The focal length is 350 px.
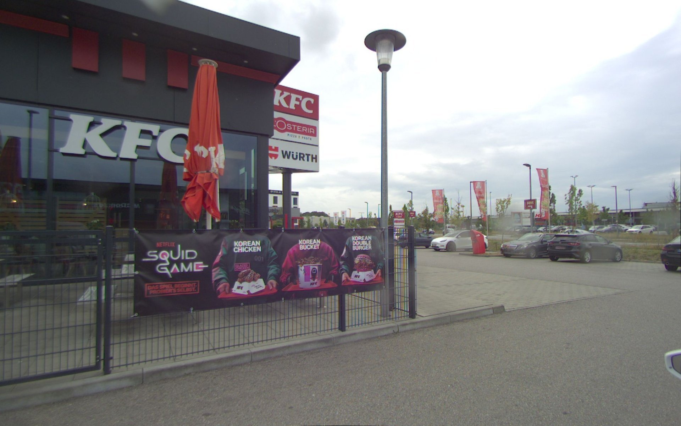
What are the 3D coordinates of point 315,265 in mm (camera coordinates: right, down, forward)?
(-341, 580, 4247)

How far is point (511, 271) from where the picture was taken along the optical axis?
11487 mm

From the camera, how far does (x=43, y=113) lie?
26.9ft

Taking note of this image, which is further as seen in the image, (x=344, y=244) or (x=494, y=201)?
(x=494, y=201)

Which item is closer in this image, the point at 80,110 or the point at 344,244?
the point at 344,244

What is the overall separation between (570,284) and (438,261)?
6.75m

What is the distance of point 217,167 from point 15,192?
30.0ft

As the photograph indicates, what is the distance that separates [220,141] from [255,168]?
4.55 metres

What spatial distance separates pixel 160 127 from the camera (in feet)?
30.8

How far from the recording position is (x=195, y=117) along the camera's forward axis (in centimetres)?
611

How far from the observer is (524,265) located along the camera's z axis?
1377cm

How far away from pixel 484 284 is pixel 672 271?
8942 millimetres

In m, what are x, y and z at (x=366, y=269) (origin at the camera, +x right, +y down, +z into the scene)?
(0.31, 0.67, 4.57)

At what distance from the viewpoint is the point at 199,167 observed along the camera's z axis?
240 inches

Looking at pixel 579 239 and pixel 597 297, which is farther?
pixel 579 239

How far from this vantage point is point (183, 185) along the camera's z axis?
6.15 meters

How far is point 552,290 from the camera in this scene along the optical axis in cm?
787

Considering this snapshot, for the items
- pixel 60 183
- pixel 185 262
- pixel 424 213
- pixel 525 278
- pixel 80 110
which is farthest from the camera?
pixel 60 183

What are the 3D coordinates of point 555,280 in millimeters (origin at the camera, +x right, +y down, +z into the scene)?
(5706, 1682, 9399)

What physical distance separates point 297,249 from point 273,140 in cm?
4270

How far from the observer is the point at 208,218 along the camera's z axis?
6263 mm

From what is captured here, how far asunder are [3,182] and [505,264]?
17415mm

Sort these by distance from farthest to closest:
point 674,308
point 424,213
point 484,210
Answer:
point 424,213, point 484,210, point 674,308
